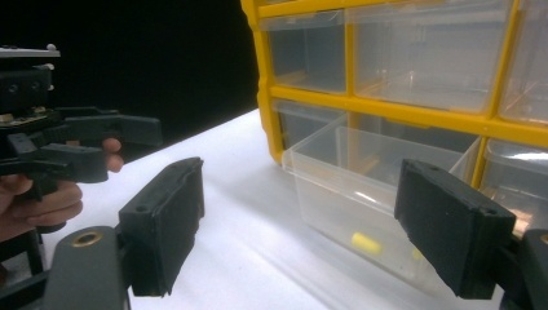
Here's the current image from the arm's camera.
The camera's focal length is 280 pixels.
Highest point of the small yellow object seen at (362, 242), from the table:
0.04 m
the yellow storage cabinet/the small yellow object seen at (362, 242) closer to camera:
the small yellow object
